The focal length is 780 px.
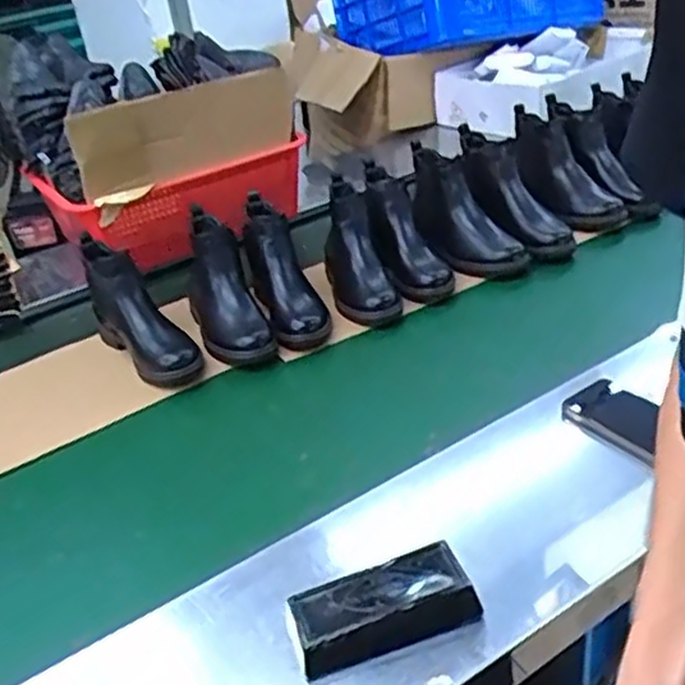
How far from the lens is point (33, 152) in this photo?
1.268 meters

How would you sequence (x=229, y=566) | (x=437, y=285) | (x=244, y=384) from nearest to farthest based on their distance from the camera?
(x=229, y=566) < (x=244, y=384) < (x=437, y=285)

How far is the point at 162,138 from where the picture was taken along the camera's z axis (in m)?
1.180

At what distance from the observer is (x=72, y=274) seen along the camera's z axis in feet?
4.832

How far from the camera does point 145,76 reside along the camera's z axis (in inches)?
50.09

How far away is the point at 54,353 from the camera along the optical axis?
117.1 centimetres

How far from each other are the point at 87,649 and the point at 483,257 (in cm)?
82.5

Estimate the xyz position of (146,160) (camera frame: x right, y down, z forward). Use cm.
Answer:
(-29.6, -27.4, 117.3)

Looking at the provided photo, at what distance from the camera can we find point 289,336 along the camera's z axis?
1.088m

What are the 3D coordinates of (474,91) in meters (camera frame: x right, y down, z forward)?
(0.289, -0.548, 1.707)

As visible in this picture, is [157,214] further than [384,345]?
Yes

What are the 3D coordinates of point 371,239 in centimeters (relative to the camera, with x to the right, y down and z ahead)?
(4.4, -15.7, 118.9)

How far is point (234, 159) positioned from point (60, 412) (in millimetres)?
497

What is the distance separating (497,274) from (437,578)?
2.214 feet

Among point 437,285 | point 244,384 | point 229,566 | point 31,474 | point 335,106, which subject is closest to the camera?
point 229,566

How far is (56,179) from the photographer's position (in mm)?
1224

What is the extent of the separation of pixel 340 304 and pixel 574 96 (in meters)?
0.904

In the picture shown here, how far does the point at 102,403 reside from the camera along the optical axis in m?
1.291

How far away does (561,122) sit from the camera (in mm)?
1336

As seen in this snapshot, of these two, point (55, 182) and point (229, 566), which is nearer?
point (229, 566)

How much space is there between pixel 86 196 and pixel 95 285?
14.2 cm

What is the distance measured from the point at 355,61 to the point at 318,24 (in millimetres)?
495

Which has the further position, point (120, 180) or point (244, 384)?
point (120, 180)
